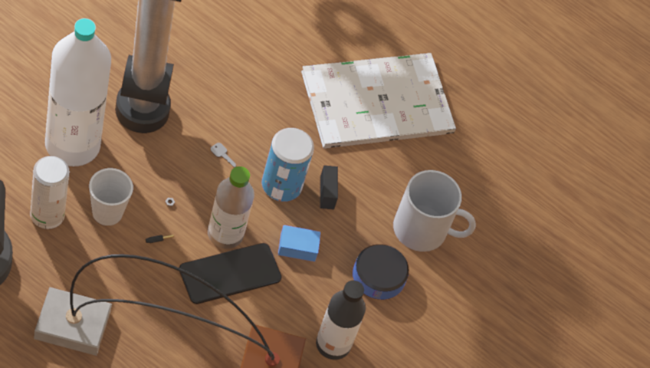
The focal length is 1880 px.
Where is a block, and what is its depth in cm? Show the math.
Location: (329, 187)
Edges: (328, 165), (328, 208)
Size in the image = 208 - 165 = 43 px
Real size ≈ 6.9 cm
Distance = focal length × real size / size in the image = 1880 × 6.9 / 43 = 301.7 cm
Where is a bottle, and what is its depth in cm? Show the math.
Location: (342, 321)
Edges: (326, 313), (359, 326)
Size in the image = √((359 - 326)² + (326 - 313)²) = 35 px
Real size ≈ 5.4 cm
Distance = focal length × real size / size in the image = 1880 × 5.4 / 35 = 290.1 cm
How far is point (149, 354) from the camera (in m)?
2.83
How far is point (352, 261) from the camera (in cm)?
298.2
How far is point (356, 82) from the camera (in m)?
3.15
